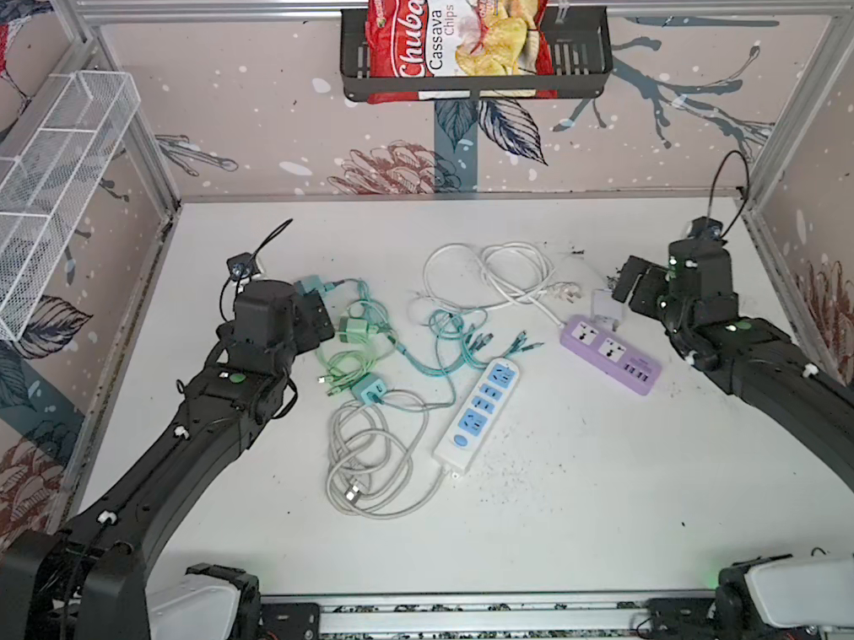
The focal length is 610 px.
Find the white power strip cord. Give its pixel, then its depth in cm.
(505, 273), 111.1 cm
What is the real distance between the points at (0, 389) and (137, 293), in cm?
36.5
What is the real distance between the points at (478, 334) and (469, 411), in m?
0.155
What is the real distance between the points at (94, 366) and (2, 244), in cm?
34.6
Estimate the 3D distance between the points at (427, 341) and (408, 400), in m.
0.111
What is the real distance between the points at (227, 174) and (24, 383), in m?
0.544
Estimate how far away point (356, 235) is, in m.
1.303
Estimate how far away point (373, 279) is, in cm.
110.4
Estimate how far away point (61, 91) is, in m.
0.887
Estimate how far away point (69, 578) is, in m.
0.449
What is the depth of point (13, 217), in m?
0.780
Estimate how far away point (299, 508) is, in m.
0.848
